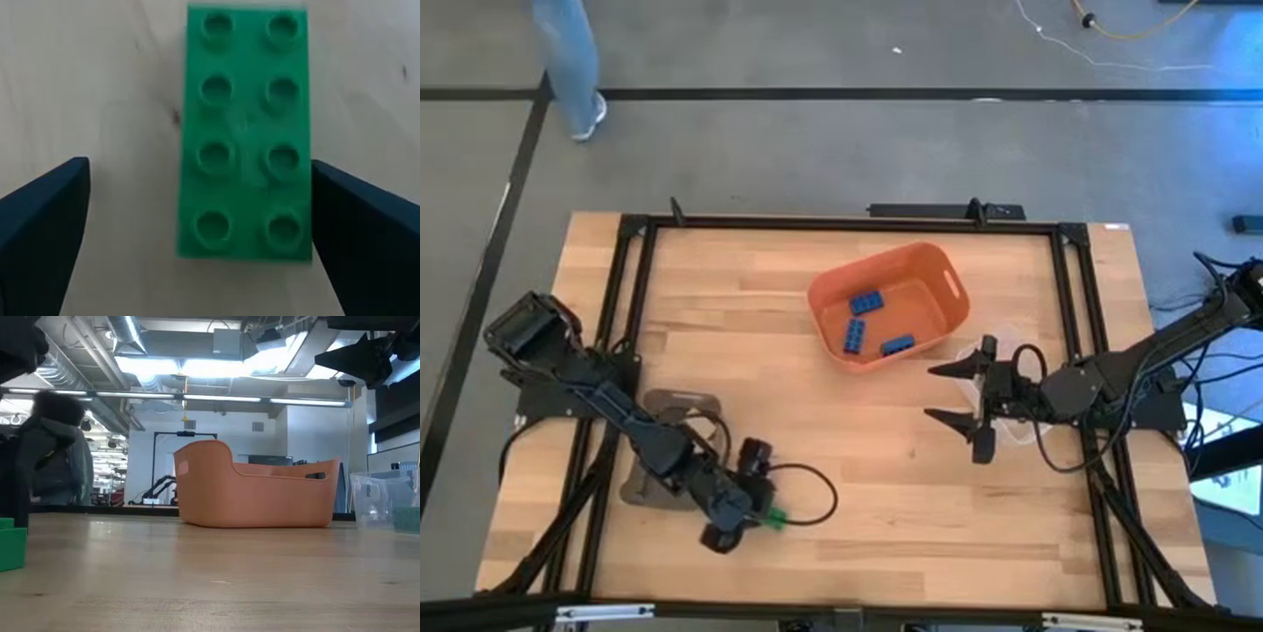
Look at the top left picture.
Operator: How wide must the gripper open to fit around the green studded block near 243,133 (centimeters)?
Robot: 3.1 centimeters
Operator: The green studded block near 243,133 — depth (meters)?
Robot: 0.098 meters
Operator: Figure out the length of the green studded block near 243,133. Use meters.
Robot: 0.063 meters
